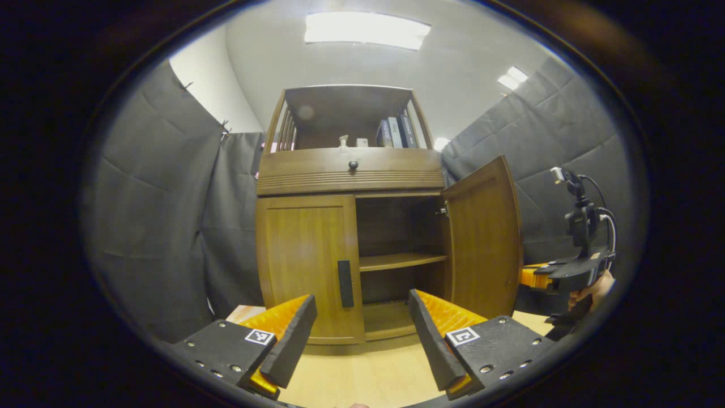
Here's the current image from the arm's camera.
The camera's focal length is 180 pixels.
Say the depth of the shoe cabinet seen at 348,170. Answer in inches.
19.5
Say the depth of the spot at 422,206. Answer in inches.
27.8
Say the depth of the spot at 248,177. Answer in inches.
43.7
